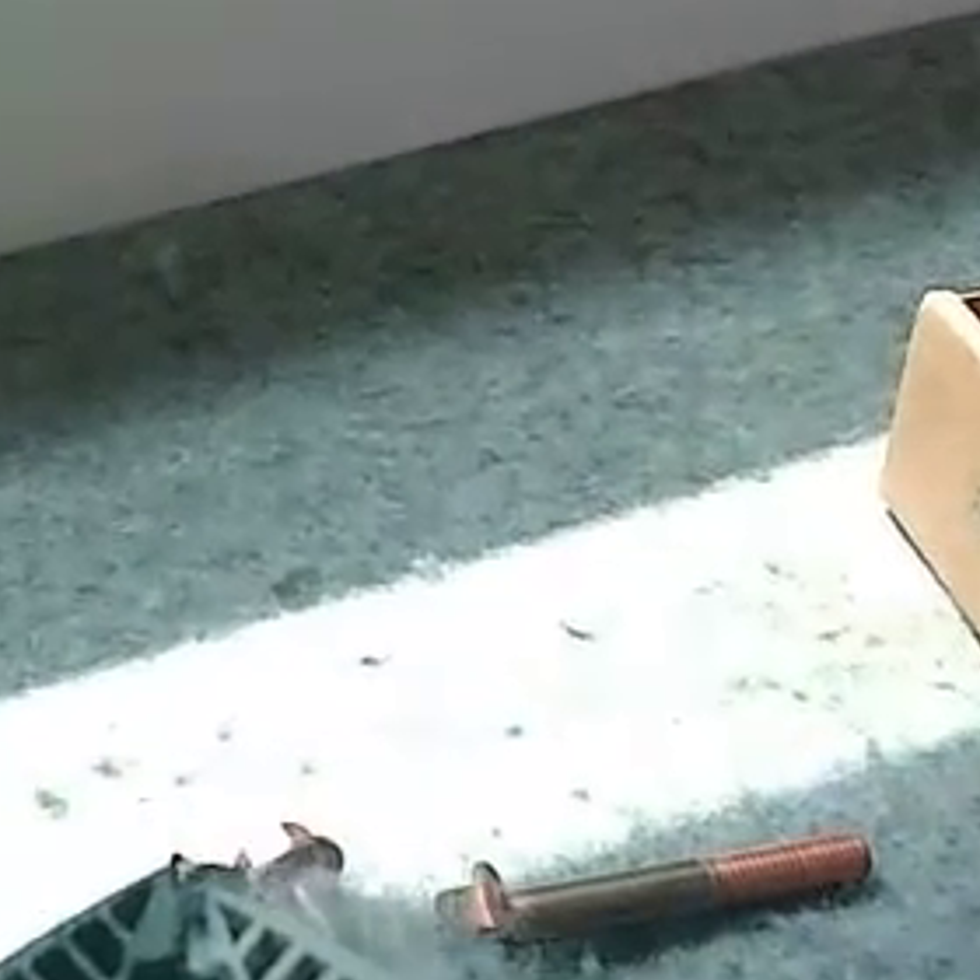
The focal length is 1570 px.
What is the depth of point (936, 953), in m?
0.261
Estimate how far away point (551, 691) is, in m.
0.313
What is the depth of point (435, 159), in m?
0.479
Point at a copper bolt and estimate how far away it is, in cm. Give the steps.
Location: (757, 876)
Opposite edges: (438, 906), (871, 872)
Size in pixels = sqrt((871 - 438)^2 + (906 - 872)^2) = 434 px
Physical size: about 7.5 cm
Distance = focal length * physical size / size in pixels = 1570 * 7.5 / 434 = 27.1 cm
